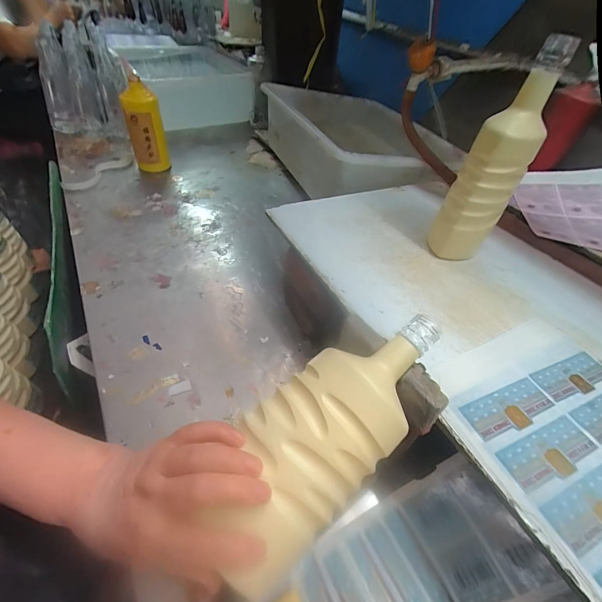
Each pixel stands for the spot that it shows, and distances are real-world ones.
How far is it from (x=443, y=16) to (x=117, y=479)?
89.6 cm

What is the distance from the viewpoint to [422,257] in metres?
0.472

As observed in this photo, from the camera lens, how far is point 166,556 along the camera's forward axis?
21.2 centimetres

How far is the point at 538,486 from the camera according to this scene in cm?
25.4

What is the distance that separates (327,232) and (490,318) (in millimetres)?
263

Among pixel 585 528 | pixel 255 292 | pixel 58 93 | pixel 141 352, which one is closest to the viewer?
pixel 585 528

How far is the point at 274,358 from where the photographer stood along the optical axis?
1.536 feet

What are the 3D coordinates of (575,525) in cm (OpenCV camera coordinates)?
(20.2, 16.6, 23.7)

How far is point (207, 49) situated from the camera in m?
0.835

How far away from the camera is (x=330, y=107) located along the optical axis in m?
0.866

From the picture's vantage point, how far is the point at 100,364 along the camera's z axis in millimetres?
431

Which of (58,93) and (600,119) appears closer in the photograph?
(600,119)

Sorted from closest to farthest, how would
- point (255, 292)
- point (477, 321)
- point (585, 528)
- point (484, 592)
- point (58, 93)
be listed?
point (585, 528), point (484, 592), point (477, 321), point (255, 292), point (58, 93)

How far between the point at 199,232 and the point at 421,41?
52.3 centimetres

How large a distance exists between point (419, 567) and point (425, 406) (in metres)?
0.161

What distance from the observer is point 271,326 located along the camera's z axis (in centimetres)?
51.0

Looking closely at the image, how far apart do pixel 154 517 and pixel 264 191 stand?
2.290ft

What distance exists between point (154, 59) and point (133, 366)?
88.1 cm

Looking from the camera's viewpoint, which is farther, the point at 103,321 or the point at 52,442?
the point at 103,321

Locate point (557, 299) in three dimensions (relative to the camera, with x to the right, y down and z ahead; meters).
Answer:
(0.342, -0.002, 0.428)

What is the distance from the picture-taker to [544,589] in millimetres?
245

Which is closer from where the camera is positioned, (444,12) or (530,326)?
(530,326)

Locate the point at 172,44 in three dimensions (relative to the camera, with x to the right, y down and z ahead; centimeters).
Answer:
(-33.0, -66.0, 82.5)
